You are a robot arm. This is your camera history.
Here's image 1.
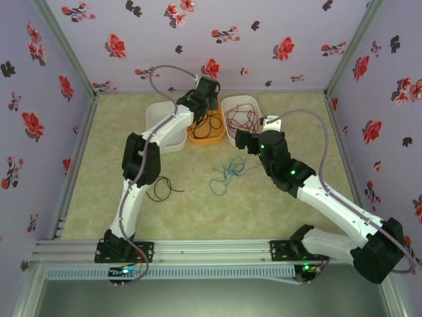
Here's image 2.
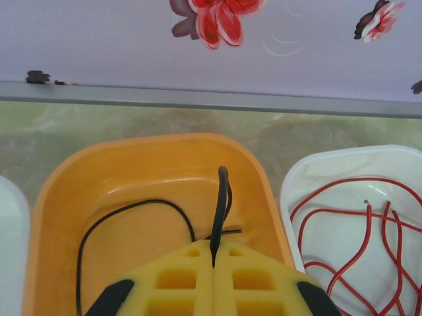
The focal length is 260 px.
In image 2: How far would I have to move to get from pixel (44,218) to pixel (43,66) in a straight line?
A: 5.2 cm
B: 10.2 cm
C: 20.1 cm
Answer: C
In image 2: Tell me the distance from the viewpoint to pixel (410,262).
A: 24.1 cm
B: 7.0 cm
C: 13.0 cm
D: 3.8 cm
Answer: A
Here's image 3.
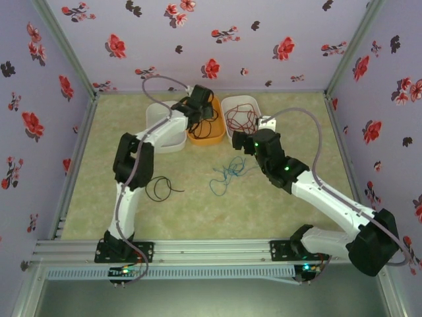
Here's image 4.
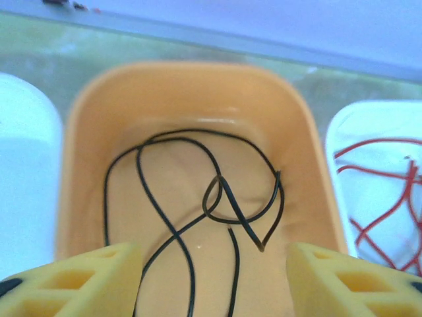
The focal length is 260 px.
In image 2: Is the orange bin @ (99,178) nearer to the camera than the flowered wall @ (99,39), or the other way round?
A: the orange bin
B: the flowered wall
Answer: A
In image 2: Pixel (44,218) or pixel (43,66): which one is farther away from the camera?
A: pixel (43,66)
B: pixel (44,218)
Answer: A
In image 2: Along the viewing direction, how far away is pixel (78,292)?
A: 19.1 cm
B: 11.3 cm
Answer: A
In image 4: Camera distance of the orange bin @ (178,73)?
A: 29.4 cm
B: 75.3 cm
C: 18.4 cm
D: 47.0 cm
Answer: C
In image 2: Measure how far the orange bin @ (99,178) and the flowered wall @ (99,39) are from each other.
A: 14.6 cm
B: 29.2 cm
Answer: A
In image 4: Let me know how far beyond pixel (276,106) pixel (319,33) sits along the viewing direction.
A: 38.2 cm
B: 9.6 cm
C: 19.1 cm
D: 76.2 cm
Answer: B
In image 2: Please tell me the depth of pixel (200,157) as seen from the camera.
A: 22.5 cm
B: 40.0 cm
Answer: A
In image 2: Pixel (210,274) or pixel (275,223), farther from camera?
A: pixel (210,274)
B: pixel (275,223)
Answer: B
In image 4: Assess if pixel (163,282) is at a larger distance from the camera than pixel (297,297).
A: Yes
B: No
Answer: A
